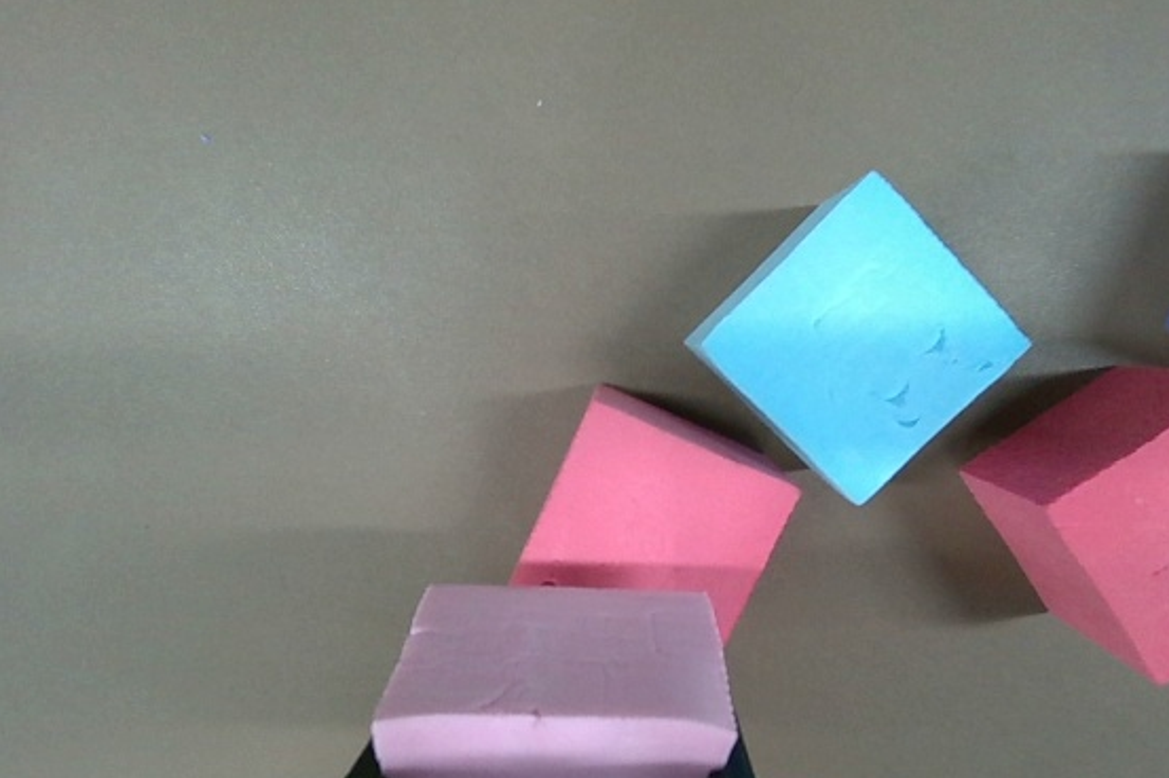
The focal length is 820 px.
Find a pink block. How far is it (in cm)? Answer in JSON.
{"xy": [1134, 502], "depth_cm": 21.2}
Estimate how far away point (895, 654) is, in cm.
28.2
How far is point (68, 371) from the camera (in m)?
0.272
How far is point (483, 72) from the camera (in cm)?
25.3
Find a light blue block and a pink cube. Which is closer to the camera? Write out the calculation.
Light blue block: pixel (861, 335), depth ≈ 20.6 cm
Pink cube: pixel (554, 724), depth ≈ 12.7 cm
Comparison: 12.7 < 20.6
Answer: pink cube
